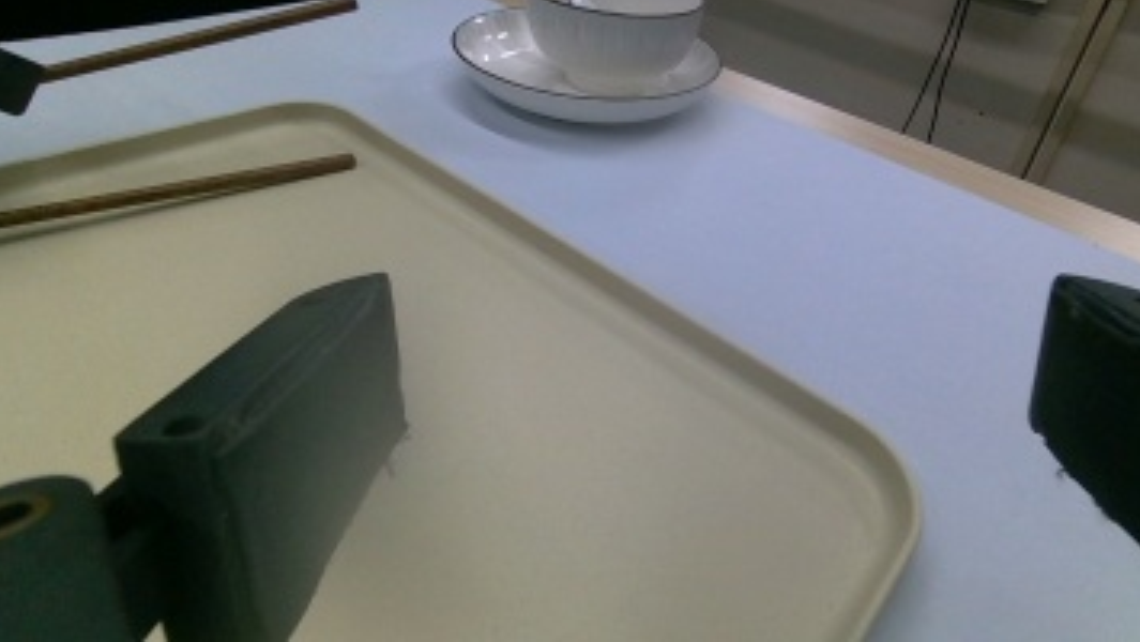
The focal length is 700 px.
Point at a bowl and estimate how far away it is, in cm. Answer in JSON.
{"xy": [614, 43], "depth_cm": 41.4}
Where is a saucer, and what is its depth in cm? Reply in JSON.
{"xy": [492, 46], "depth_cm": 49.9}
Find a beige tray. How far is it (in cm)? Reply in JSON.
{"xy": [631, 492], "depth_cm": 22.1}
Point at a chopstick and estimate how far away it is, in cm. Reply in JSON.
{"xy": [271, 174], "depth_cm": 33.6}
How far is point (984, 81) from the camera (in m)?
1.446
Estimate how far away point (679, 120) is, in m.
0.462
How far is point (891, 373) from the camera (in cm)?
28.4
